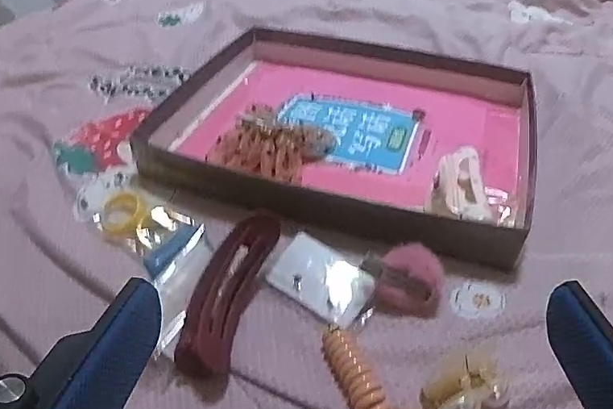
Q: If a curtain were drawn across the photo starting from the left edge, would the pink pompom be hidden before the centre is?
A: no
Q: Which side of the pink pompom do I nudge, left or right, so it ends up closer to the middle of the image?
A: right
